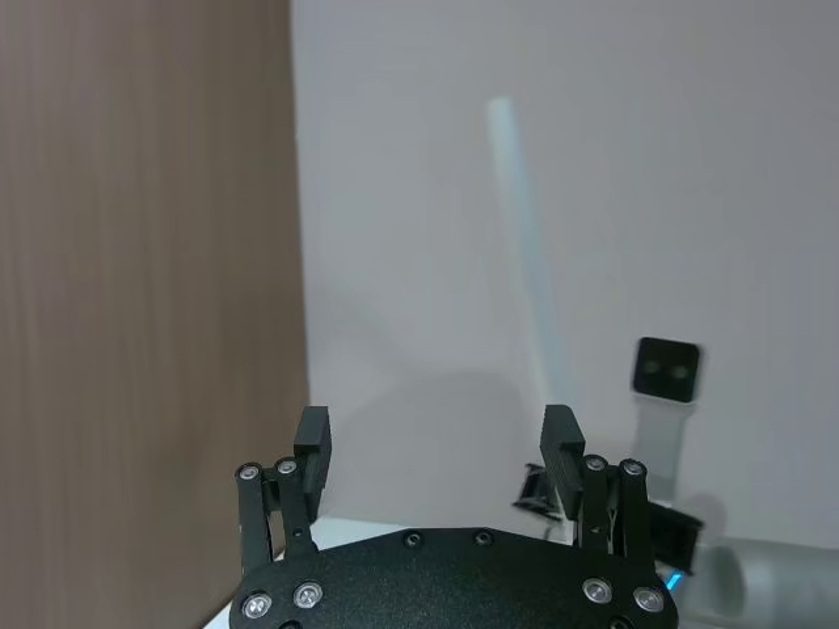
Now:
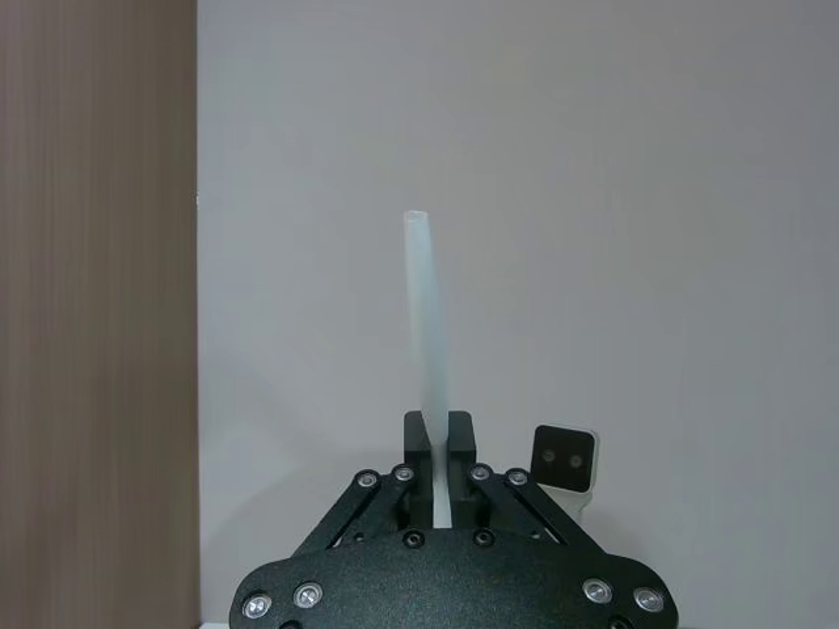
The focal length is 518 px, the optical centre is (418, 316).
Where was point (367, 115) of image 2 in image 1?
[459, 28]
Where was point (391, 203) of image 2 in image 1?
[484, 122]
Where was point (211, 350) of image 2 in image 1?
[314, 274]
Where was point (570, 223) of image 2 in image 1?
[680, 133]
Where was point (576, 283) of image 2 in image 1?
[683, 199]
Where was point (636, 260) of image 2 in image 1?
[754, 171]
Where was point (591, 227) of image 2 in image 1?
[704, 136]
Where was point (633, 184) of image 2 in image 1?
[757, 83]
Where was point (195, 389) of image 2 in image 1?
[301, 311]
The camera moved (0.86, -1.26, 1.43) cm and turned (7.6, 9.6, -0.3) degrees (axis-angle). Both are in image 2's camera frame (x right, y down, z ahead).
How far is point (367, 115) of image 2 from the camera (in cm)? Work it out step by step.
In image 1: (459, 28)
Lens distortion: small
Without the rotation = (459, 28) rotated by (-7.6, -9.6, 0.3) degrees = (373, 112)
Shift in x = 373 − 367 = 6 px, too small to triangulate
Depth ≈ 73.5 cm
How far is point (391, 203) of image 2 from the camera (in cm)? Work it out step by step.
In image 1: (484, 122)
Lens distortion: small
Without the rotation = (484, 122) rotated by (-7.6, -9.6, 0.3) degrees = (397, 198)
Shift in x = 397 − 391 = 6 px, too small to triangulate
Depth ≈ 73.1 cm
